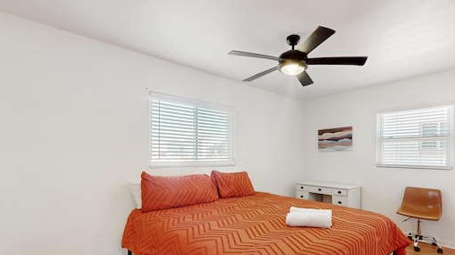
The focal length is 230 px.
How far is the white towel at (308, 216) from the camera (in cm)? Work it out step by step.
Edge pixels: (285, 216), (332, 218)
Real size ≈ 36.6 cm
Size in the image = √((332 - 285)² + (218 - 216)²) = 47 px
Distance from the camera = focal length · real size / size in the image = 230 · 36.6 / 47 = 179.1 cm
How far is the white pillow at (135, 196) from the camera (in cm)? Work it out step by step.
Edge pixels: (134, 181), (135, 208)
Real size ≈ 29.5 cm
Size in the image = √((135 - 134)² + (208 - 181)²) = 27 px
Distance from the camera = focal length · real size / size in the image = 230 · 29.5 / 27 = 251.3 cm
